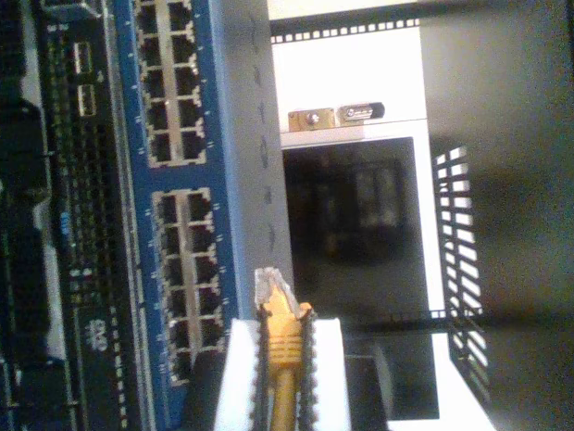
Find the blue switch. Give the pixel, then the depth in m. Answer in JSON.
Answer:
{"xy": [224, 130], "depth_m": 0.251}

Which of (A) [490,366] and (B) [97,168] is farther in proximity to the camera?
(A) [490,366]

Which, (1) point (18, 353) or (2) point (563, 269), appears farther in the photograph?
(2) point (563, 269)

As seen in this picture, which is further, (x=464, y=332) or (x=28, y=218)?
(x=464, y=332)

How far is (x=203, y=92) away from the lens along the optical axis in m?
0.25

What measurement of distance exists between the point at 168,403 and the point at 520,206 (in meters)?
0.24

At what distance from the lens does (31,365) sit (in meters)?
0.25

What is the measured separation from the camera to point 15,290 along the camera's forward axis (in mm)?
245

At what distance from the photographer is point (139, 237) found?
25.4 centimetres

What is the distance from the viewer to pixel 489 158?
0.42 m

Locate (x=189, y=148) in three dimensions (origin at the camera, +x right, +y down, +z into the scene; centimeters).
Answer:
(-4.3, -3.0, 25.1)

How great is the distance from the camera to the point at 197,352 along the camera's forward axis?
25.5cm

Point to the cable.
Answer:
[281, 348]

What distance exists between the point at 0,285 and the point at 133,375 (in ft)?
0.23

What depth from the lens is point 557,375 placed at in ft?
1.01

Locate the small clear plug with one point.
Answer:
[270,285]

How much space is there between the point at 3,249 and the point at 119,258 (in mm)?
50

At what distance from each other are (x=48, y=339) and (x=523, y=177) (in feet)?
0.90

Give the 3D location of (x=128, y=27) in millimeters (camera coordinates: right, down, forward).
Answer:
(-69, -82, 248)

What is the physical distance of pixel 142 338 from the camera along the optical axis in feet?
0.83
